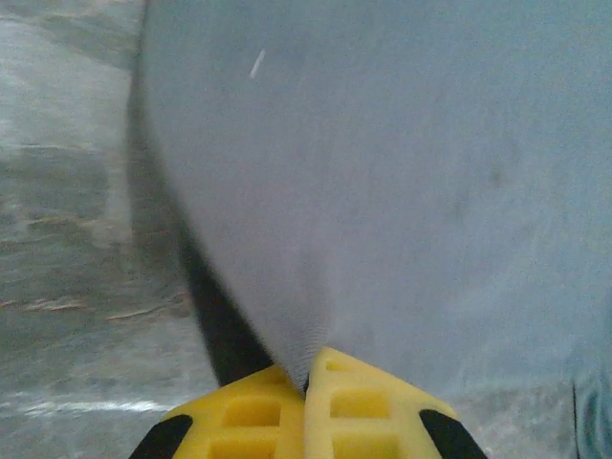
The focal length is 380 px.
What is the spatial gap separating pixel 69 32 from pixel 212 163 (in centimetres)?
5.8

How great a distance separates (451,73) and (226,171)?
0.456 ft

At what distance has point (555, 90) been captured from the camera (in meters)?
0.26

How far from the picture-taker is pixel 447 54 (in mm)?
199

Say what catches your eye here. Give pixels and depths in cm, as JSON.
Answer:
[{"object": "tiny pale fleck", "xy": [256, 64], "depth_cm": 14.6}]

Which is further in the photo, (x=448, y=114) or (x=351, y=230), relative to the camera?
(x=448, y=114)

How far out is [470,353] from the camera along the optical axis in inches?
9.60

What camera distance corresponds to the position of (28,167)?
110 millimetres

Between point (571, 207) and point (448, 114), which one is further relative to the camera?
point (571, 207)

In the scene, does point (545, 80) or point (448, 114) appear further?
point (545, 80)

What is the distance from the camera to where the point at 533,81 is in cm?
24.3

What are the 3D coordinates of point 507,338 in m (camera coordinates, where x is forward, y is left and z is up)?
(0.263, -0.145, -0.077)

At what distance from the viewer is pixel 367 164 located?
0.18m

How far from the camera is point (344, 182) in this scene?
17.4 centimetres

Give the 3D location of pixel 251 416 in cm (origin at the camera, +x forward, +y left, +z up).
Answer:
(7.3, 1.0, -3.6)

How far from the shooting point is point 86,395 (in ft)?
0.41

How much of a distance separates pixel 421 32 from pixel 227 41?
10.4 cm

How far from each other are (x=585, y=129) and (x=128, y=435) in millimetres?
350
